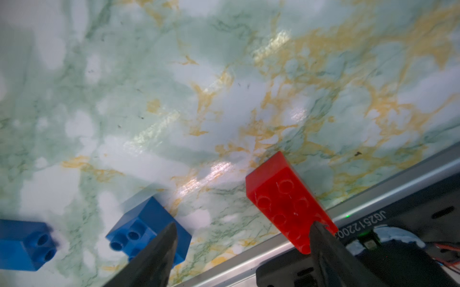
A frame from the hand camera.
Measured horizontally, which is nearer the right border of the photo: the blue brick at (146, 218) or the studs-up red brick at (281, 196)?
The studs-up red brick

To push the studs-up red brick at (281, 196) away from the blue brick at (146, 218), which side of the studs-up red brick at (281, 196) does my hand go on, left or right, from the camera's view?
Left

